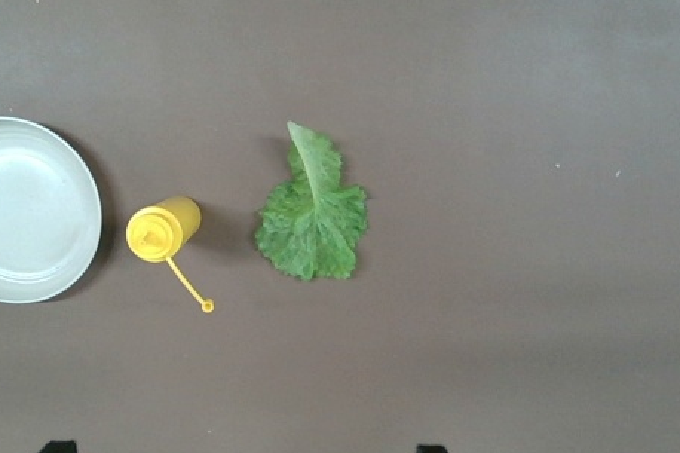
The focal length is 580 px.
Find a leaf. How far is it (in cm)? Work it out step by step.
Position in the image: (308, 235)
Opposite edges: (295, 275), (336, 150)
Apparent size = √((336 - 295)² + (275 - 150)²) = 132 px
True size ≈ 14.1 cm
Depth = focal length · true size / apparent size = 580 · 14.1 / 132 = 62.0 cm
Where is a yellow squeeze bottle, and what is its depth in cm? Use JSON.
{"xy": [159, 230], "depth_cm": 47.9}
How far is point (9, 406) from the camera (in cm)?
67.4
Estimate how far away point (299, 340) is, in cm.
65.1
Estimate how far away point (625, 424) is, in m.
0.659
